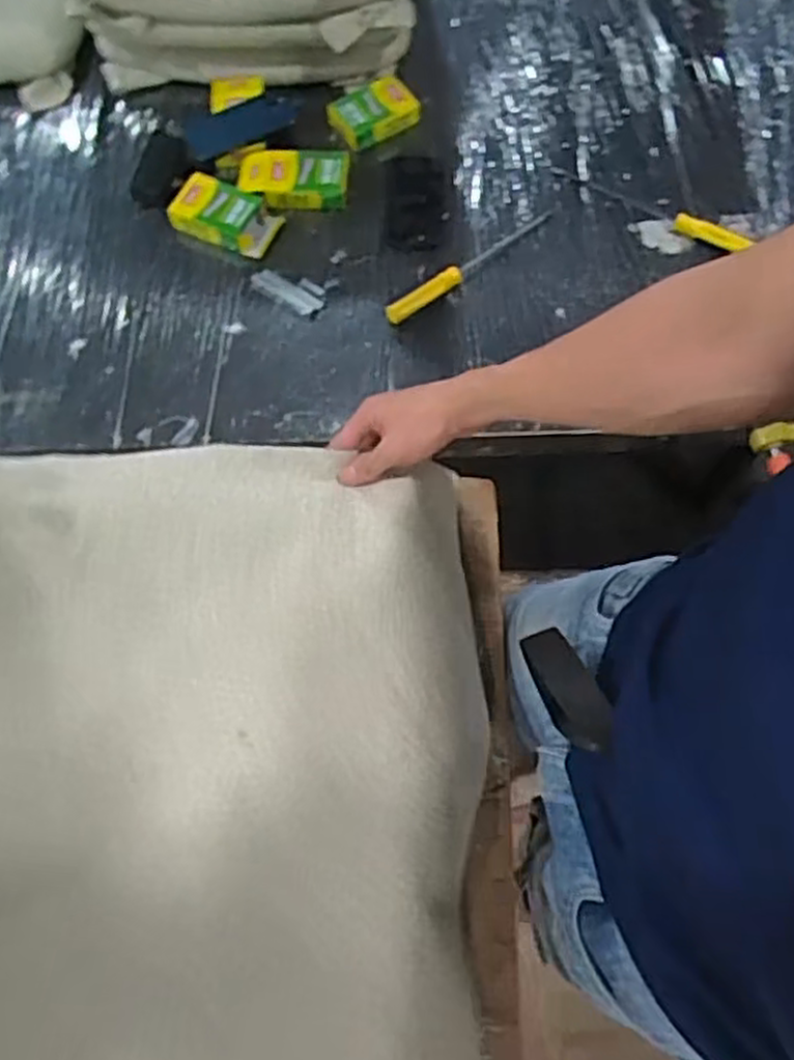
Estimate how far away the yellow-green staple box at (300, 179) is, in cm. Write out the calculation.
Opposite edges: (237, 178), (349, 179)
Real size across the view ≈ 15.7 cm
Size in the image = √((349 − 237)² + (179 − 178)²) = 112 px
Focal length ≈ 790 px
Depth = focal length × real size ÷ size in the image = 790 × 15.7 ÷ 112 = 110.7 cm
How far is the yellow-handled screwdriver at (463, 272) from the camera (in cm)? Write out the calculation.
Opposite edges: (386, 319), (552, 215)
Real size across the view ≈ 26.7 cm
Size in the image = √((552 − 386)² + (319 − 215)²) = 196 px
Depth = focal length × real size ÷ size in the image = 790 × 26.7 ÷ 196 = 107.6 cm
